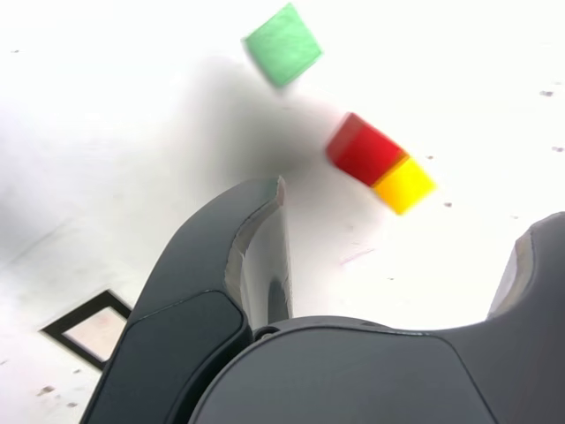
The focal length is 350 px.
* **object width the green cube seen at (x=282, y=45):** 4 cm.
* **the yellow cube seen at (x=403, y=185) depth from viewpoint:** 28 cm.
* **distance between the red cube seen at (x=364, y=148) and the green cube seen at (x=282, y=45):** 9 cm.
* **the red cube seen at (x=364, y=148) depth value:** 26 cm.
